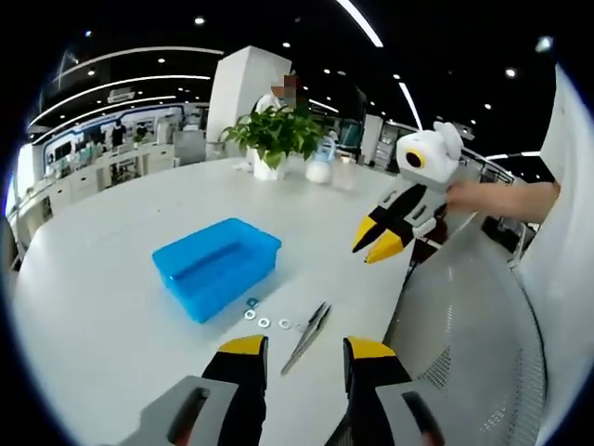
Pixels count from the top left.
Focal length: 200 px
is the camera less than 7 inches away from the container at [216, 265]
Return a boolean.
False
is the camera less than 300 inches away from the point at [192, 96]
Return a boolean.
True
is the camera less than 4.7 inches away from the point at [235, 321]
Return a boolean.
False
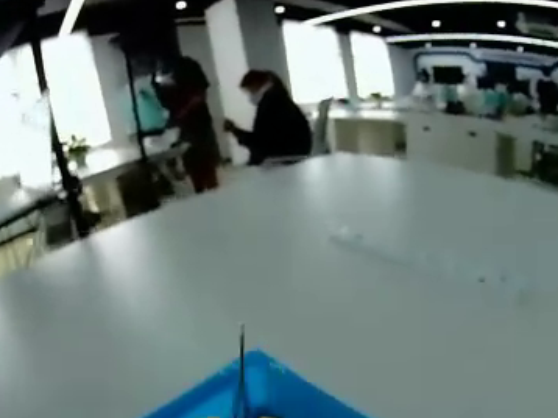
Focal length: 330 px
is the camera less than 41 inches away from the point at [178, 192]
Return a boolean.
False
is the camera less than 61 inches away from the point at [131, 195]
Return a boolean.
False
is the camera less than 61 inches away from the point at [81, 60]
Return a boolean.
False
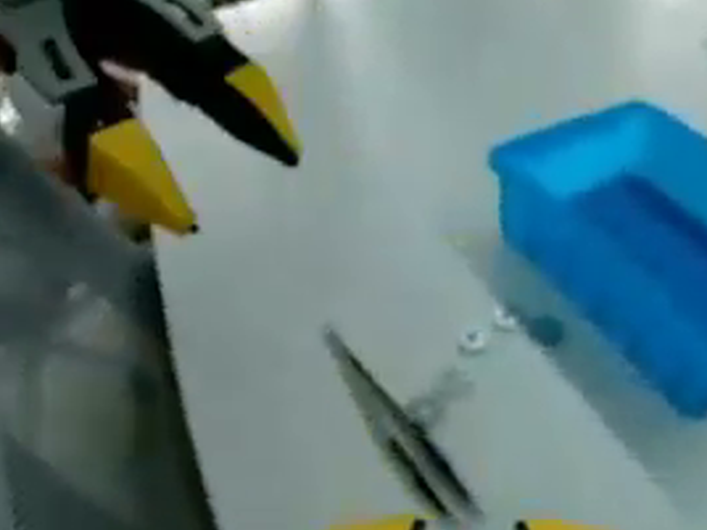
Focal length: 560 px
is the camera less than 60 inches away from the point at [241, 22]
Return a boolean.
True
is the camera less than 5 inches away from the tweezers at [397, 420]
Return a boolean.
False
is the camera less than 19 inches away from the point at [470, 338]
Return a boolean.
True
